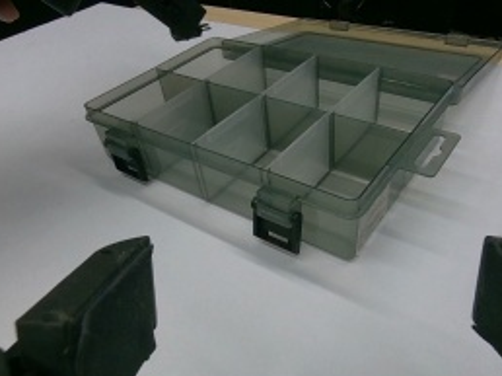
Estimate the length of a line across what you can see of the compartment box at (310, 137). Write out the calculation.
Actual size ~ 21.6 cm
Opposite edges: (87, 112), (451, 153)
Size in the image = sqrt((451 - 87)**2 + (153 - 112)**2) = 366 px
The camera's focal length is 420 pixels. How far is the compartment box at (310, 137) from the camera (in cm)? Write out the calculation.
Distance from the camera = focal length * actual size / size in the image = 420 * 21.6 / 366 = 24.8 cm
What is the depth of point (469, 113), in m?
0.300
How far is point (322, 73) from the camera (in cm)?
30.1
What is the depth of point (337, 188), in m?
0.253
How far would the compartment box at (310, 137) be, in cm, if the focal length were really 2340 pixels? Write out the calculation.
Distance from the camera = focal length * actual size / size in the image = 2340 * 21.6 / 366 = 138.1 cm
